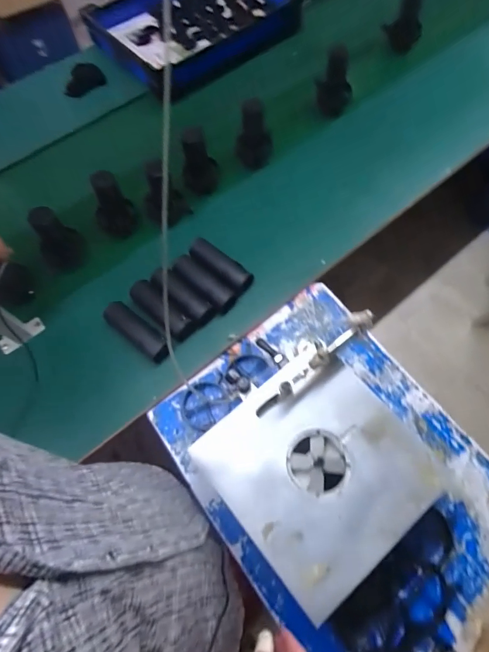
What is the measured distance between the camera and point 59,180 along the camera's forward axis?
0.889 metres

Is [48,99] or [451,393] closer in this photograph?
[48,99]

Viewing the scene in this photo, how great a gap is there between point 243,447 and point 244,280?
0.380 m

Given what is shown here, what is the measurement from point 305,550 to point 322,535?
0.031 metres

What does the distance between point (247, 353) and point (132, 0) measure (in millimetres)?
1429

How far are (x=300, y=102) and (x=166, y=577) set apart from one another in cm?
114.9

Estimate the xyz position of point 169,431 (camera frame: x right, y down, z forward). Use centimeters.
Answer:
(-15.6, 21.9, 77.3)

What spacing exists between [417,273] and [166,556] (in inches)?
62.95

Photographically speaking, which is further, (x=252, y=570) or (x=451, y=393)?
(x=451, y=393)

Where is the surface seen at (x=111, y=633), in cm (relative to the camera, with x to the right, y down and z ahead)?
(-10.3, 23.9, 28.9)

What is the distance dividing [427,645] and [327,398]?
0.434 m

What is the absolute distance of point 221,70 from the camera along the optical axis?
4.247 feet

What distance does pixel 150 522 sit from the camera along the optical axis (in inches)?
17.15

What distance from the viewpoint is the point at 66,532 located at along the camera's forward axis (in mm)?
312

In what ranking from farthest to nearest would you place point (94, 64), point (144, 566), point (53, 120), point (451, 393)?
1. point (451, 393)
2. point (53, 120)
3. point (94, 64)
4. point (144, 566)

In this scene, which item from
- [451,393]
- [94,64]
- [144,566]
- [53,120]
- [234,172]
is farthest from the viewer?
[451,393]

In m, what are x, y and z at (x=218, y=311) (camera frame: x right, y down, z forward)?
(-0.059, -0.033, 0.847)

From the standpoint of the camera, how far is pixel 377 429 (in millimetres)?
613

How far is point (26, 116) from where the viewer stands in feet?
4.335

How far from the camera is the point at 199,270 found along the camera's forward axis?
84.9 cm

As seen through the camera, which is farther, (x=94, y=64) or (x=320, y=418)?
(x=94, y=64)

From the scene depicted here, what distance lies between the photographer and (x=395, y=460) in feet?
1.937

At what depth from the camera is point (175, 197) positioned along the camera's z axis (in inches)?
36.80
